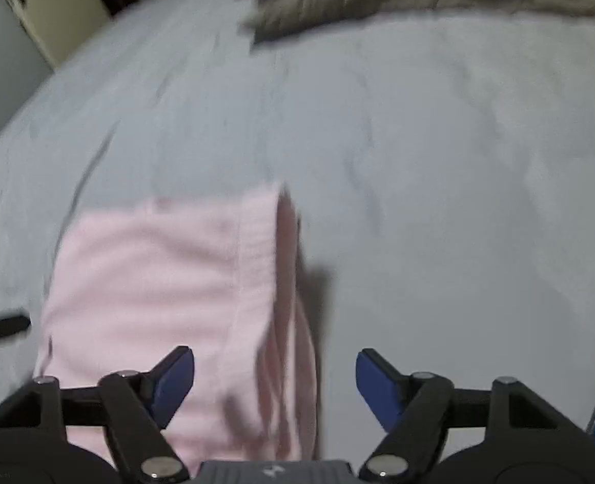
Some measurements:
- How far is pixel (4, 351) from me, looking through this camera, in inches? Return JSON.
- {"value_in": 12.5}
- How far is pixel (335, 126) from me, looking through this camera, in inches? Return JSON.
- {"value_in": 15.1}
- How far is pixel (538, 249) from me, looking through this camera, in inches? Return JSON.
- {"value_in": 9.5}
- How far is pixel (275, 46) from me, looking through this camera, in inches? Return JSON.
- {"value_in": 22.2}
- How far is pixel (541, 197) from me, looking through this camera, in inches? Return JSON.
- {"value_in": 10.4}
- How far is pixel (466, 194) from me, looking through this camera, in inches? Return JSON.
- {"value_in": 11.3}
